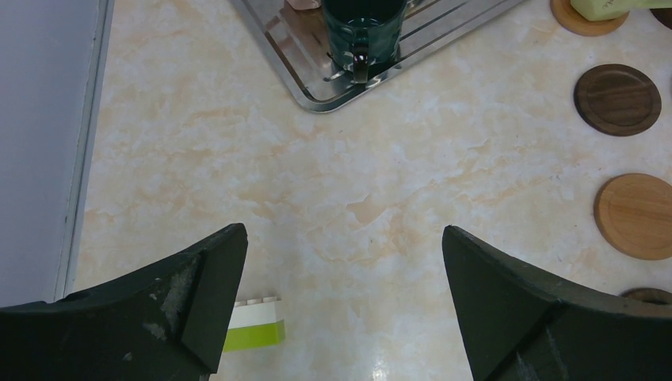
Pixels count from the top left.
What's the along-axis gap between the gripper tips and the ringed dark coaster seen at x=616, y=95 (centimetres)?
Around 24.9 cm
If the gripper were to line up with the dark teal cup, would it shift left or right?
Right
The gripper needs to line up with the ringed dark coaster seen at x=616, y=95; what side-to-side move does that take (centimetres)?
31.2 cm to the right
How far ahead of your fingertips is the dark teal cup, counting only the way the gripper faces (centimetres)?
Around 28.2 cm
